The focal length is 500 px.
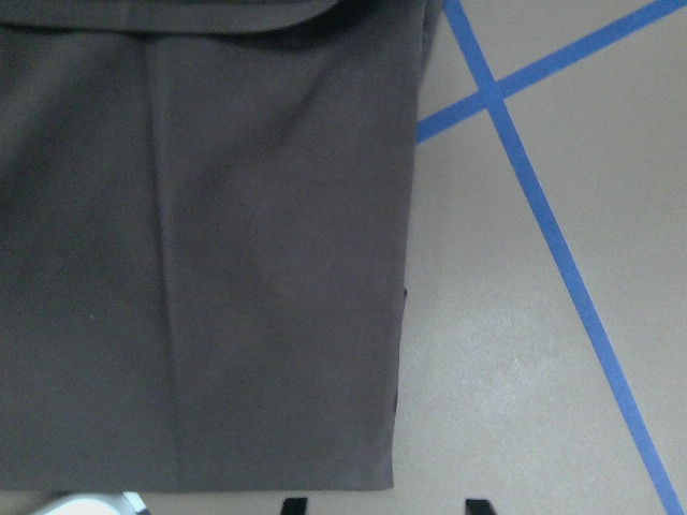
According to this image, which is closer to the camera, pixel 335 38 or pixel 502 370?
pixel 335 38

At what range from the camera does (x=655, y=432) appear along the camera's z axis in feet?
0.957

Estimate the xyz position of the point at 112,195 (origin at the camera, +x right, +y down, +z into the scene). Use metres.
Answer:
(-0.114, -0.030, 0.244)

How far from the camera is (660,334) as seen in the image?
0.287m

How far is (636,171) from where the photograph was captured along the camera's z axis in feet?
0.910

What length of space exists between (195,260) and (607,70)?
24.3cm

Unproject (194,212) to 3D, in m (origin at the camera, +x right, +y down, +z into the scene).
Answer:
(-0.076, -0.022, 0.250)

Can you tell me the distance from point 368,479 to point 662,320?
19.2cm

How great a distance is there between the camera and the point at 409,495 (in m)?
0.277

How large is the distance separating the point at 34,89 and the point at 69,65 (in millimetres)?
20

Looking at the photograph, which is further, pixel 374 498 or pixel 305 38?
pixel 374 498

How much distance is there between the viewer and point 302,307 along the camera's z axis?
0.261 metres

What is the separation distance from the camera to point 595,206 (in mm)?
276

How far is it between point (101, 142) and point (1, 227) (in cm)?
6.3

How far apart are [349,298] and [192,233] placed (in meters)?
0.087

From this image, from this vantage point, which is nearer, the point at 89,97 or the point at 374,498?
the point at 89,97

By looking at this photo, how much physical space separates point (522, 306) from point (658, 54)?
0.522 feet

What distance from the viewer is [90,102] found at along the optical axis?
0.240m

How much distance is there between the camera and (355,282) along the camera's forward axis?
10.40 inches

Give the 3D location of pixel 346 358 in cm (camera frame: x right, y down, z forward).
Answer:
(0.1, 5.5, 26.6)

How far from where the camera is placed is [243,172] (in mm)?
252
